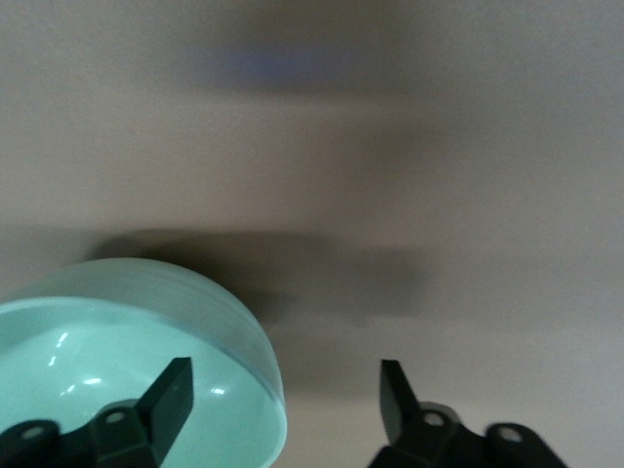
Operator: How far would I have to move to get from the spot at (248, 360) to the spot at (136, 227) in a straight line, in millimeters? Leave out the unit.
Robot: 82
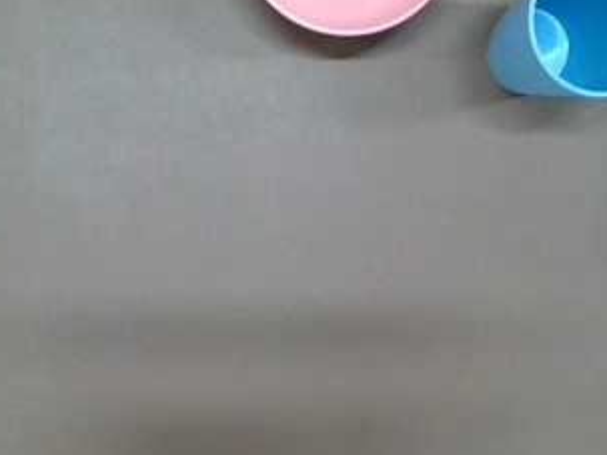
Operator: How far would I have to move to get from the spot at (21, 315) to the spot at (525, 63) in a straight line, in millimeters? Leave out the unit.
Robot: 356
